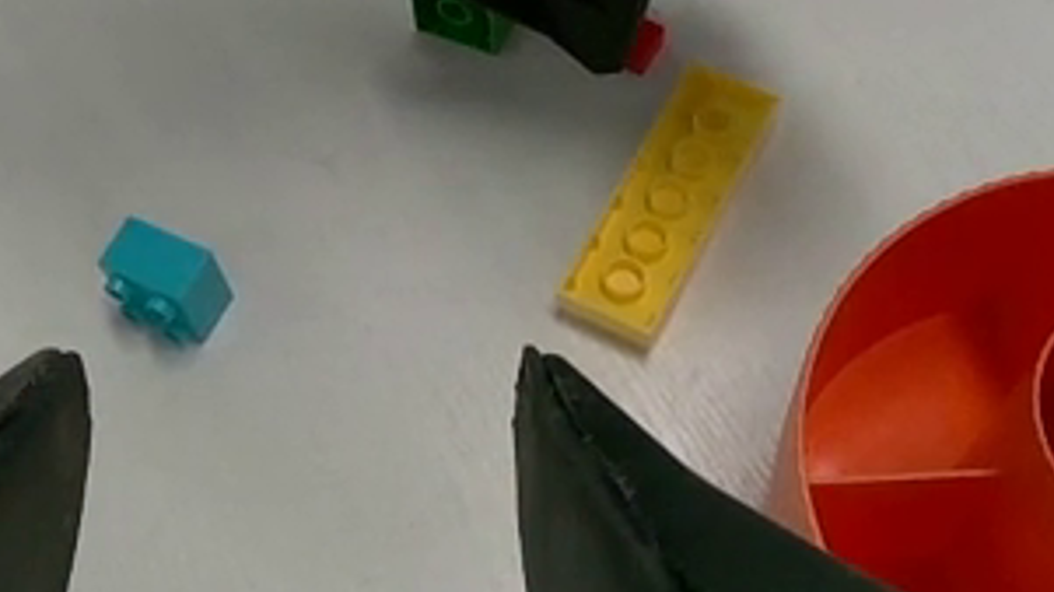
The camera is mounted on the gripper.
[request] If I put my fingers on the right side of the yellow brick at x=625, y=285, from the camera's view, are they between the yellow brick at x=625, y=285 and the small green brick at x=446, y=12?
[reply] no
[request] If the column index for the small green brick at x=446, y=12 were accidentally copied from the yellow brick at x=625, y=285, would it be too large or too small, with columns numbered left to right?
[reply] too large
